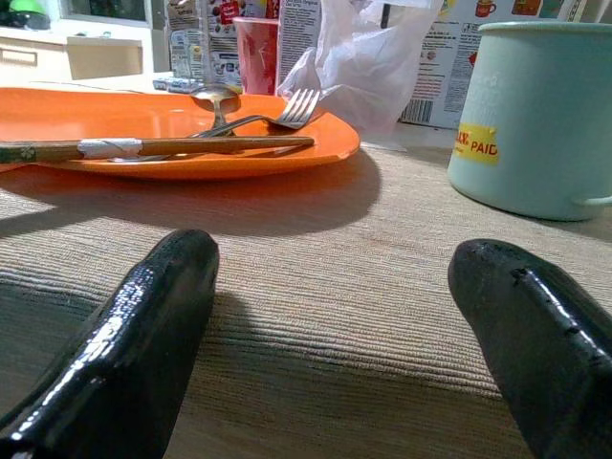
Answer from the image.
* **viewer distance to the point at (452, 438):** 9.2 cm
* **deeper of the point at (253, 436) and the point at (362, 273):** the point at (362, 273)
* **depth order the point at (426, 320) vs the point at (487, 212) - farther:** the point at (487, 212)
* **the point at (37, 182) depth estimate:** 16.7 cm
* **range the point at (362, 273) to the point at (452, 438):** 5.2 cm
